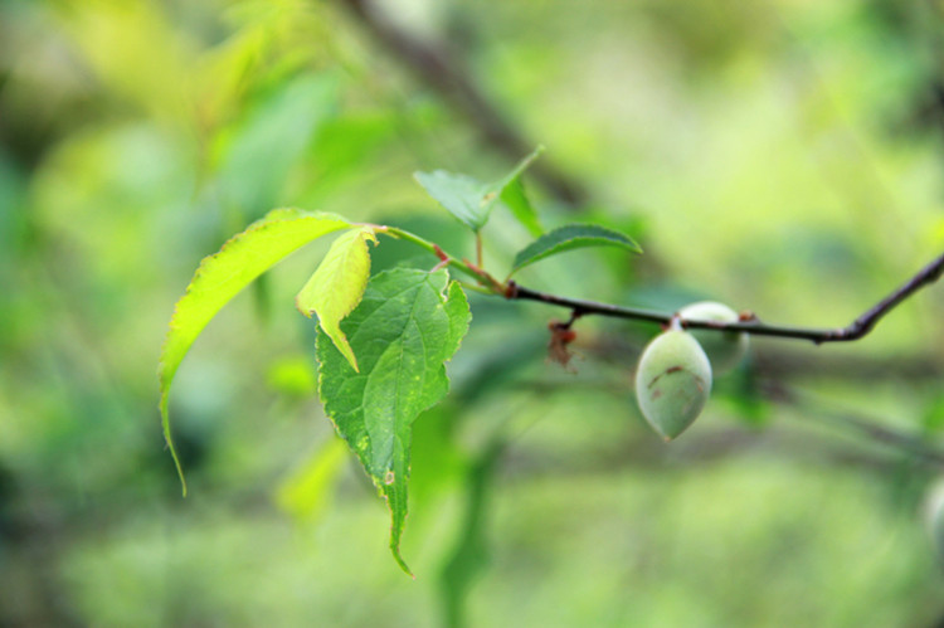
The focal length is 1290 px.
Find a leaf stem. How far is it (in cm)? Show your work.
Pixel: (447, 258)
Edge pixels: (373, 225), (504, 290)
Apparent size = sqrt((504 - 373)**2 + (290 - 225)**2) = 146 px
Actual size ~ 3.5 cm
Depth = focal length * actual size / apparent size = 1290 * 3.5 / 146 = 30.9 cm
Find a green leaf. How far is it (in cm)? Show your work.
Pixel: (392, 374)
Edge pixels: (397, 560), (412, 271)
Apparent size = sqrt((412 - 397)**2 + (560 - 271)**2) = 289 px
Actual size ~ 6.4 cm
Depth = focal length * actual size / apparent size = 1290 * 6.4 / 289 = 28.6 cm
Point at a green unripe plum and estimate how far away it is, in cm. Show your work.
Pixel: (672, 381)
Edge pixels: (667, 439), (677, 330)
Apparent size = sqrt((677 - 667)**2 + (439 - 330)**2) = 109 px
Actual size ~ 2.6 cm
Depth = focal length * actual size / apparent size = 1290 * 2.6 / 109 = 30.8 cm
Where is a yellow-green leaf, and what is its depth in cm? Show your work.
Pixel: (230, 282)
Edge pixels: (160, 408), (293, 209)
Apparent size = sqrt((293 - 160)**2 + (408 - 209)**2) = 239 px
Actual size ~ 5.3 cm
Depth = focal length * actual size / apparent size = 1290 * 5.3 / 239 = 28.6 cm
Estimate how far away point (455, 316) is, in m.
0.288
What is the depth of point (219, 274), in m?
0.285
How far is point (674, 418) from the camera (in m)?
0.300
